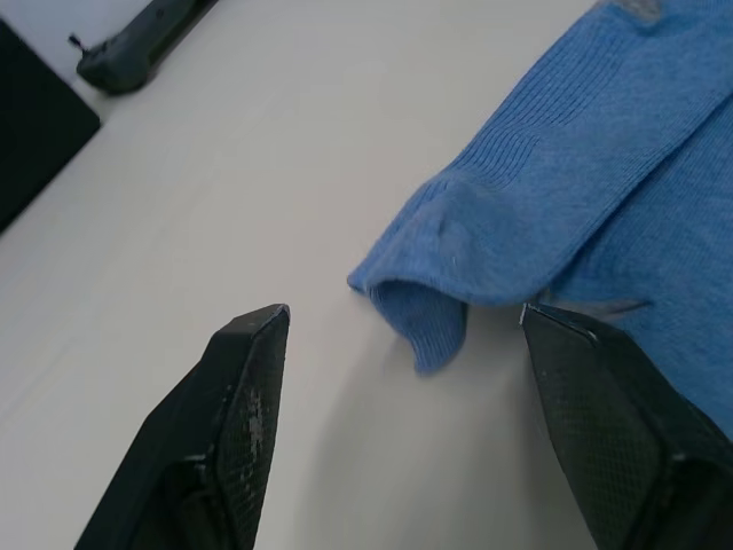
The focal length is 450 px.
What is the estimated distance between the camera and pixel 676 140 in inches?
5.03

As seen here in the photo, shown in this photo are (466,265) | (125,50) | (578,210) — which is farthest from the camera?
(125,50)

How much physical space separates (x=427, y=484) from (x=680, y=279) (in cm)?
7.8

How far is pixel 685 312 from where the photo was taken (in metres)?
0.102

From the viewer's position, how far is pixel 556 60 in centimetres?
16.2

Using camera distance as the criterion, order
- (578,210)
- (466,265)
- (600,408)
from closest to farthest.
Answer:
(600,408) → (466,265) → (578,210)

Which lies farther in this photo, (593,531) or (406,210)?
(406,210)

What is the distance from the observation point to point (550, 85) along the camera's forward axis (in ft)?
0.517

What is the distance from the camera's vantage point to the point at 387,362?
0.140 meters

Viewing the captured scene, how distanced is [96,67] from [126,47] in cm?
3.2

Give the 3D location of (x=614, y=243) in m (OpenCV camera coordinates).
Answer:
(0.066, -0.008, 0.120)

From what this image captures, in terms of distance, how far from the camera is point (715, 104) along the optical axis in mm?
129

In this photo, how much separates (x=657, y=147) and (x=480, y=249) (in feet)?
0.238

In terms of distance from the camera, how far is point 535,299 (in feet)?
0.349

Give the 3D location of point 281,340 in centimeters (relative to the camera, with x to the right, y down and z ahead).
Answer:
(-1.6, 1.3, 8.9)

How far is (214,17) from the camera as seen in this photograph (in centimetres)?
49.4

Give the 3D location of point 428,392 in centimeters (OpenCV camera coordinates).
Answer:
(1.8, 3.4, 12.8)

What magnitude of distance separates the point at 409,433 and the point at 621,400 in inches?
2.73

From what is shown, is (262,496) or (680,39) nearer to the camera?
(262,496)

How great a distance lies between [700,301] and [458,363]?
0.060m

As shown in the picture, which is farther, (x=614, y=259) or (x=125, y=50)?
(x=125, y=50)

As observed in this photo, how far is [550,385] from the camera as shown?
0.279ft

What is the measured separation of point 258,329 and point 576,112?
5.29 inches
